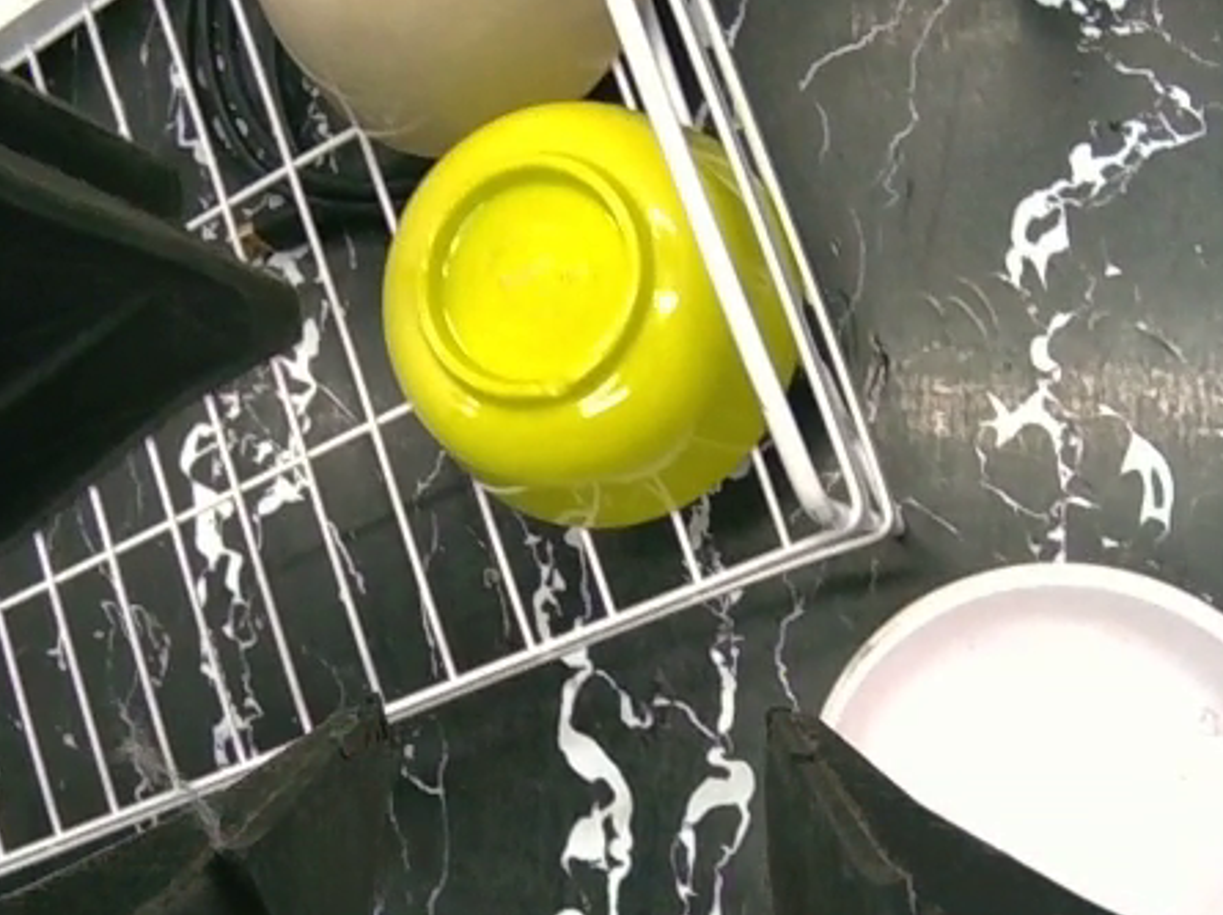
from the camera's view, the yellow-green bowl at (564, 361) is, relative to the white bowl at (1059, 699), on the left.
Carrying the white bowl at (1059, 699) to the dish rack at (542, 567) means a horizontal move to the left in the frame.
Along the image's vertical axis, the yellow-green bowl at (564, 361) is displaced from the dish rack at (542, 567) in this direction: up.
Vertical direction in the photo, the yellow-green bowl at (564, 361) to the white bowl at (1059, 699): down.
